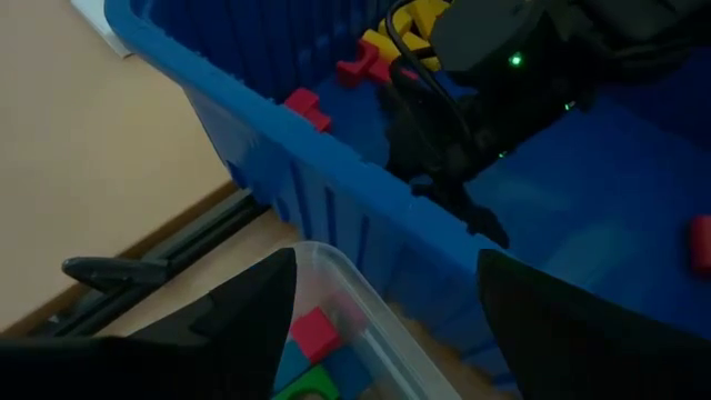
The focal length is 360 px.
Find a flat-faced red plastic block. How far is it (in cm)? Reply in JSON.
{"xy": [314, 333], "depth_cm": 28.6}
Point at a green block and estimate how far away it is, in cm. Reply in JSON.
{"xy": [314, 381], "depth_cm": 28.8}
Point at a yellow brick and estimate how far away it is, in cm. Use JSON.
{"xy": [406, 20], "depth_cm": 48.7}
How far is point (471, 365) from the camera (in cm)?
32.0
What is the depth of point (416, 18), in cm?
49.2
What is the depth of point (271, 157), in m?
0.24
